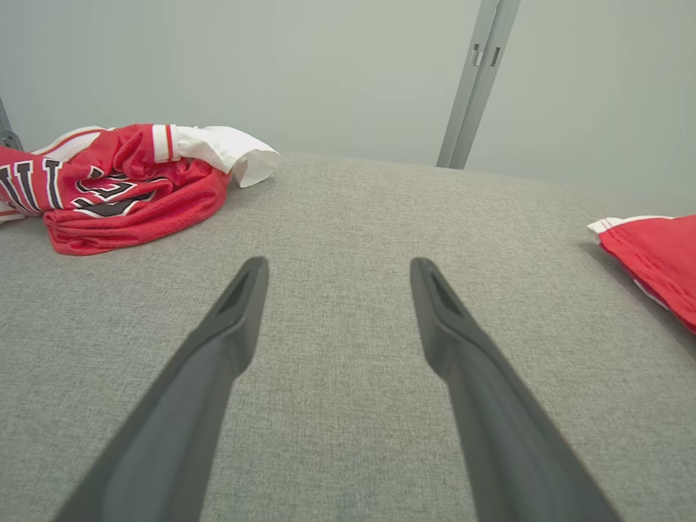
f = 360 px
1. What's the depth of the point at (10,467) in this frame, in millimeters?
141 millimeters
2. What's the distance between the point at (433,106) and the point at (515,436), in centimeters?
72.8 centimeters
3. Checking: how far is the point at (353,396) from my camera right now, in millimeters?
190 millimeters
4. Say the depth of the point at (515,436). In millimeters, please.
64 millimeters
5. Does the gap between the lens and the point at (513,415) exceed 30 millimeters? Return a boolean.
true
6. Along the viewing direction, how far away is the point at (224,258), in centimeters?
25.3 centimeters
